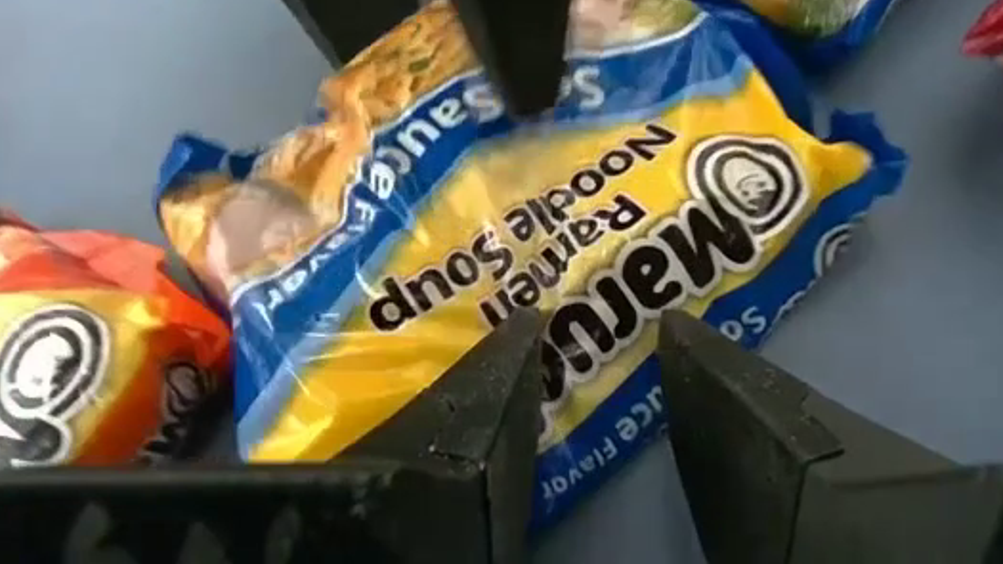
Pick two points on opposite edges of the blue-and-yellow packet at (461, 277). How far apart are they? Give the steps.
Actual size: about 12.1 cm
Opposite edges: (235, 399), (806, 93)
Apparent size = sqrt((806 - 235)^2 + (399 - 93)^2) = 648 px
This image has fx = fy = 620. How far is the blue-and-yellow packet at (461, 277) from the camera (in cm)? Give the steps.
Distance = focal length * actual size / apparent size = 620 * 12.1 / 648 = 11.6 cm
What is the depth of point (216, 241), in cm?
11.4
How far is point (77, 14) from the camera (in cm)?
24.7
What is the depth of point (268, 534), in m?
0.036
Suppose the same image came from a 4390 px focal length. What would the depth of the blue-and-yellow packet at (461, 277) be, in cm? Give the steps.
Distance = focal length * actual size / apparent size = 4390 * 12.1 / 648 = 82.0 cm
